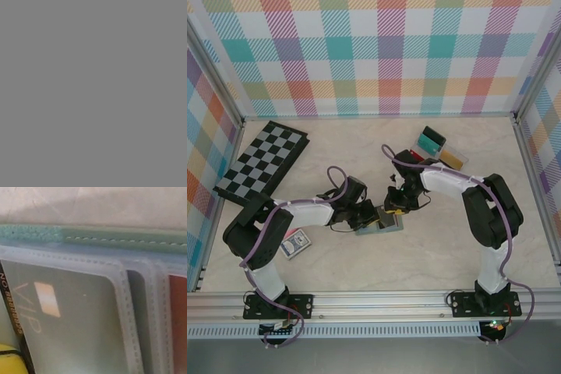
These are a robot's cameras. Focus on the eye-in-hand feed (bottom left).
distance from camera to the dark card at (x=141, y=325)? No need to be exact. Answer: 4 inches
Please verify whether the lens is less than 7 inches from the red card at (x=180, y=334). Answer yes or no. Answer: Yes
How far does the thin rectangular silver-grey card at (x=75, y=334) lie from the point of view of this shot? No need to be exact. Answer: 4 inches
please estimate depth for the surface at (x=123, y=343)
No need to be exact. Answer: 4 inches
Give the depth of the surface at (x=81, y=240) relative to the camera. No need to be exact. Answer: 4 inches
